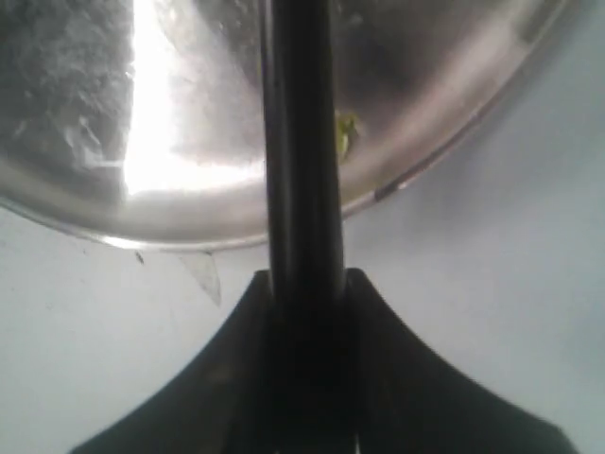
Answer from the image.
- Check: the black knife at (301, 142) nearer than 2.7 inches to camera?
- No.
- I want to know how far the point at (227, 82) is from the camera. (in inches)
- Around 6.2 inches.
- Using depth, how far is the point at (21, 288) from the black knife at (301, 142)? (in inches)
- Around 7.0 inches.
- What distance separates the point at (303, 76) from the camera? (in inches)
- Around 3.8 inches.
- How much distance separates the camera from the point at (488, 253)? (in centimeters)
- Around 16.6 centimeters.
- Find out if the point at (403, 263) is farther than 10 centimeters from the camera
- Yes.
